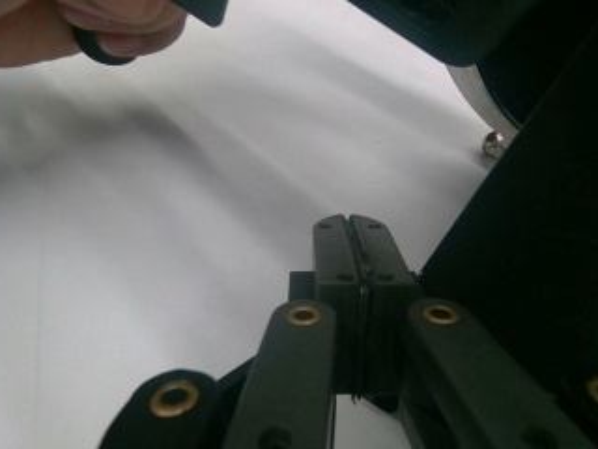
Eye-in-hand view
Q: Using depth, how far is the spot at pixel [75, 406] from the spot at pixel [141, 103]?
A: 14.1 cm.
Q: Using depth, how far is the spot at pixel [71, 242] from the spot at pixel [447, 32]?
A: 14.1 cm.
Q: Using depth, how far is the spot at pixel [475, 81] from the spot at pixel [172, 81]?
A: 15.2 cm.
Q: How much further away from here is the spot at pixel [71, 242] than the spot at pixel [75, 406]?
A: 3.6 cm.
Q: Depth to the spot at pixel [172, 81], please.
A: 21.3 cm.
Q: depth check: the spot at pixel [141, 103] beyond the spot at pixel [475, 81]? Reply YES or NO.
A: YES.
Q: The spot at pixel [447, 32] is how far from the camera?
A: 9.4 cm.
